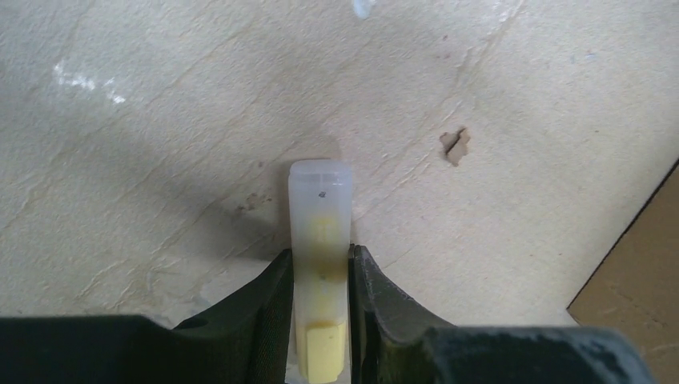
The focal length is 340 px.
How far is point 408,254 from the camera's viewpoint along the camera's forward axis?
165 mm

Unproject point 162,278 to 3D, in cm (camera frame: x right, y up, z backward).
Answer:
(-7.5, -3.4, -14.1)

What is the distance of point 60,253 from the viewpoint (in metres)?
0.13

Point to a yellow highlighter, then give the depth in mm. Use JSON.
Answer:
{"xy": [320, 240], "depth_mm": 133}

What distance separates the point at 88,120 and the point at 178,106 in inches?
1.10

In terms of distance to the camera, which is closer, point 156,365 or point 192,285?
point 156,365

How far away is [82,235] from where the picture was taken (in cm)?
12.5

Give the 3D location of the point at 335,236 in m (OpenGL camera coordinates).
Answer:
(-0.003, -0.016, -0.133)

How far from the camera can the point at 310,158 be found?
132 millimetres

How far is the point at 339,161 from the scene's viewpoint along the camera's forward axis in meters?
0.14

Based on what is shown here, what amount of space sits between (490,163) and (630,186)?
0.297ft

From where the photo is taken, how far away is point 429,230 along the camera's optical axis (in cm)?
16.2

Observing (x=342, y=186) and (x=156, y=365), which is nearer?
(x=156, y=365)

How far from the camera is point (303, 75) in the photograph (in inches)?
4.61

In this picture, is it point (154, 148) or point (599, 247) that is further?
point (599, 247)

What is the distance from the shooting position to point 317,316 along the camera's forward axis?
0.15 metres

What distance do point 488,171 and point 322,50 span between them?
90mm

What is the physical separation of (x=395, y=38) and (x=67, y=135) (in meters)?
0.11
